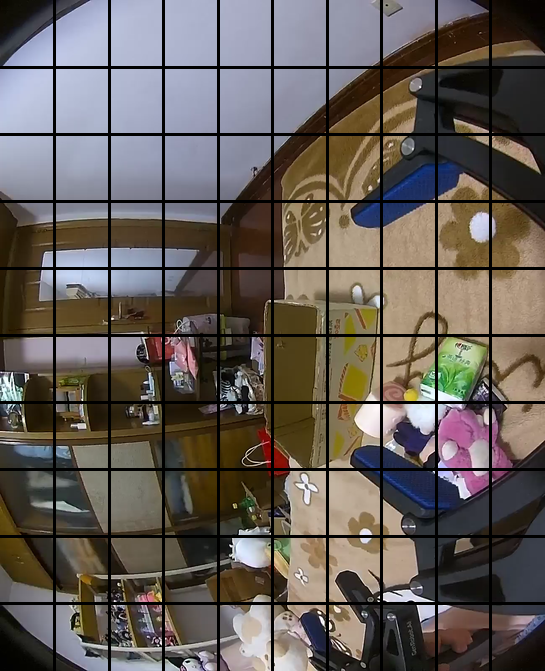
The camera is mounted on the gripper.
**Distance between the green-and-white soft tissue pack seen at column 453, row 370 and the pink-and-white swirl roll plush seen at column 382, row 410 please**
98 mm

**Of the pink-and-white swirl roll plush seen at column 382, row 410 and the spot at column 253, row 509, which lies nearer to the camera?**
the pink-and-white swirl roll plush seen at column 382, row 410

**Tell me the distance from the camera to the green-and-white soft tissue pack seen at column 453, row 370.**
216 mm

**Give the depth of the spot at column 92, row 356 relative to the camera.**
1548 mm

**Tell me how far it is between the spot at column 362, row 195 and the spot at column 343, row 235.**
77 mm

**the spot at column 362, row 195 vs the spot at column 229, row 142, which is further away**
the spot at column 229, row 142

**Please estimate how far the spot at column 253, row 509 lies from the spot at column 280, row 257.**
1466 mm

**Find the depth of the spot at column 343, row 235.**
395 mm

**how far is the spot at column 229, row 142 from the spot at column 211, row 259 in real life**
1110 mm

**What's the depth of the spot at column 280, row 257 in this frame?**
1484 mm

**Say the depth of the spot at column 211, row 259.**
2101 mm

